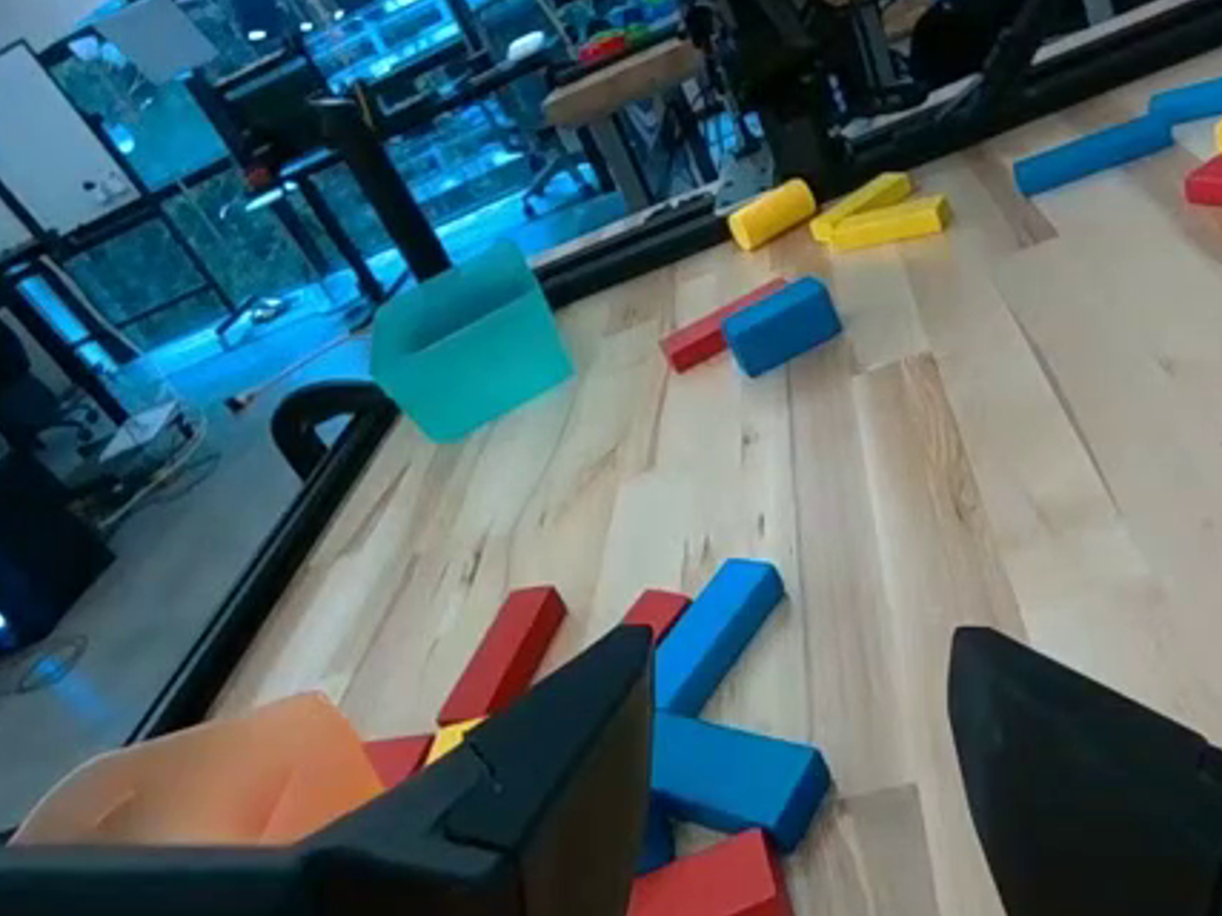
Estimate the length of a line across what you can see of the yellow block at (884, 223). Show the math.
Actual span ≈ 7.9 cm
Opposite edges: (835, 233), (950, 210)
Apparent span = √((950 - 835)² + (233 - 210)²) = 117 px
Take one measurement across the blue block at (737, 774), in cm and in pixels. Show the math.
Actual span ≈ 3.1 cm
Opposite edges: (724, 828), (747, 734)
Apparent span = √((747 - 724)² + (828 - 734)²) = 97 px
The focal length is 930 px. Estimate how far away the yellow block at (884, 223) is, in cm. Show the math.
Distance = focal length × actual span / apparent span = 930 × 7.9 / 117 = 62.8 cm
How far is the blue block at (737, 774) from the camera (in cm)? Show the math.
Distance = focal length × actual span / apparent span = 930 × 3.1 / 97 = 29.7 cm
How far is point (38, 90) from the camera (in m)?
3.606
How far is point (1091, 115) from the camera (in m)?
0.654
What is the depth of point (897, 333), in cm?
50.8
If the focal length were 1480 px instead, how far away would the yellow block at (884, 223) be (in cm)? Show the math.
Distance = focal length × actual span / apparent span = 1480 × 7.9 / 117 = 99.9 cm
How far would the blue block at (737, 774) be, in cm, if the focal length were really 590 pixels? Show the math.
Distance = focal length × actual span / apparent span = 590 × 3.1 / 97 = 18.9 cm
